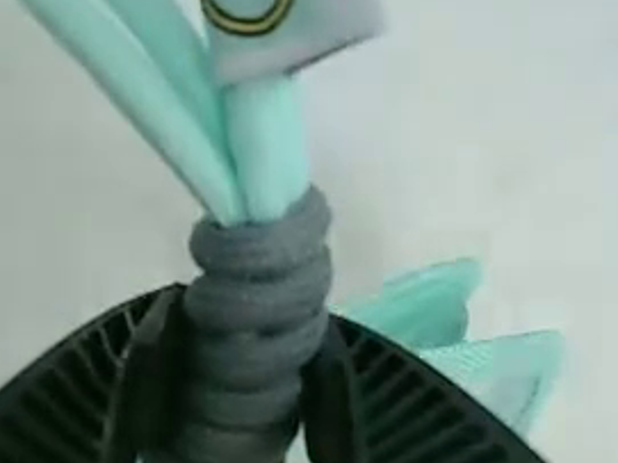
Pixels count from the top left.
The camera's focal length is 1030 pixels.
Is the gap between the camera and the grey wrap at (240, 340) smaller than 20 centimeters? yes
The spot at (324, 7) closer than the spot at (573, 158)? yes
Could you check if the spot at (229, 217) is closer to the camera than 29 centimeters? yes
How far are the spot at (231, 242) and the grey wrap at (240, 340) from each other? (Unit: cm) 1.2 centimeters
Please tell me the depth of the spot at (231, 242) as seen from the camera. (Unit: cm) 12.0 centimeters
From where this photo was taken, how far away is the spot at (261, 53)? (Unit: cm) 10.8 centimeters
Give the depth of the spot at (183, 313) relative to the camera. (Unit: cm) 12.7 centimeters
